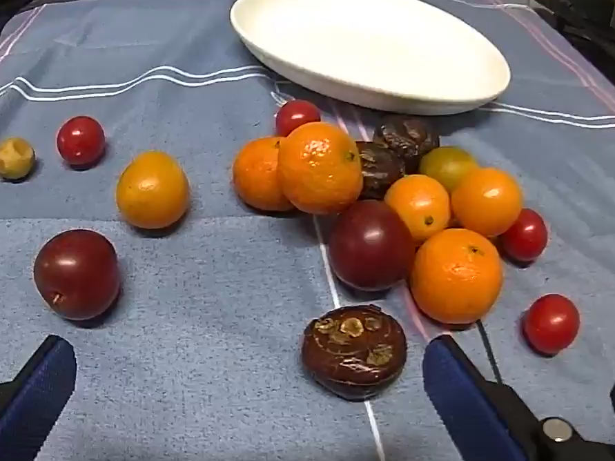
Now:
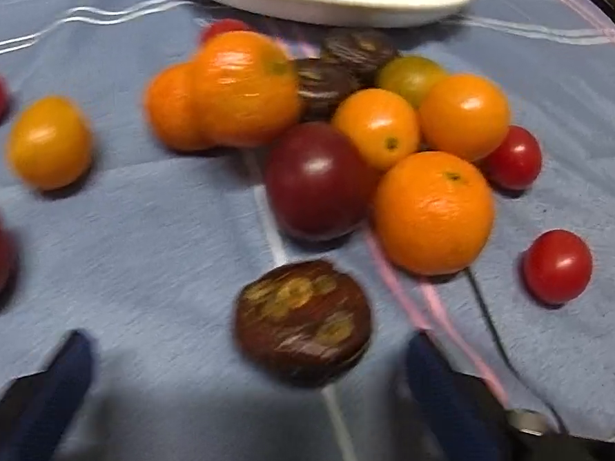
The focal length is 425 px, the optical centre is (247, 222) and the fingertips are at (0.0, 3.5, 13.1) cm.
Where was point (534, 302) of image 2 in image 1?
[530, 351]
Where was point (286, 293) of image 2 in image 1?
[345, 327]
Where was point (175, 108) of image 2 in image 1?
[262, 176]
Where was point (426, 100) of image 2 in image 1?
[457, 186]
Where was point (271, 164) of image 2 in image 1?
[336, 230]
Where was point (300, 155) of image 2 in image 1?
[360, 226]
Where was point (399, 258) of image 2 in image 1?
[427, 309]
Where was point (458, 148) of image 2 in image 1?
[479, 227]
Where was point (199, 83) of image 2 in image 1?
[290, 163]
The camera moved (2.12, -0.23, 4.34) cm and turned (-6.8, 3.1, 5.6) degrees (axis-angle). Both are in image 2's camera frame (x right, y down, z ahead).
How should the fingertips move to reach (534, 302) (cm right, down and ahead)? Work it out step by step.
In image 1: (530, 351)
Lens distortion: too large to triangulate
Depth ≈ 13.9 cm
Right of the camera ≈ 11.5 cm
Down from the camera ≈ 3.2 cm
From the fingertips = (right, down, depth) − fingertips = (11.5, 3.2, 13.9) − (0.0, 3.5, 13.1) = (11.5, -0.3, 0.8) cm
Between the fingers? no
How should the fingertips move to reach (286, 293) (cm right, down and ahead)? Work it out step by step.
In image 1: (345, 327)
Lens distortion: too large to triangulate
Depth ≈ 12.3 cm
Right of the camera = (x − centre x) × depth / focal length = (286 − 247) × 12.3 / 425 = 1.1 cm
Down from the camera = (y − centre y) × depth / focal length = (293 − 222) × 12.3 / 425 = 2.1 cm
From the fingertips = (right, down, depth) − fingertips = (1.1, 2.1, 12.3) − (0.0, 3.5, 13.1) = (1.1, -1.4, -0.8) cm
Between the fingers? maybe
